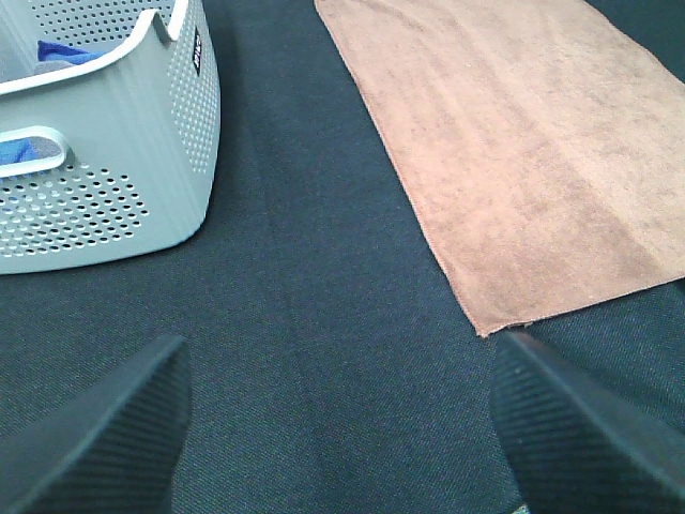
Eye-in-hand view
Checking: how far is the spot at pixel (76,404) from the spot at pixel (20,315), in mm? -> 408 mm
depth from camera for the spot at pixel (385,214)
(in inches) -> 18.5 in
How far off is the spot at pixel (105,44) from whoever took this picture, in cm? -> 63.0 cm
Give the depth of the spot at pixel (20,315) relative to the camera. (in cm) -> 43.1 cm
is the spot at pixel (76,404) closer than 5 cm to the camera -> No
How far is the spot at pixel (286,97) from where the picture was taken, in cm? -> 58.4 cm
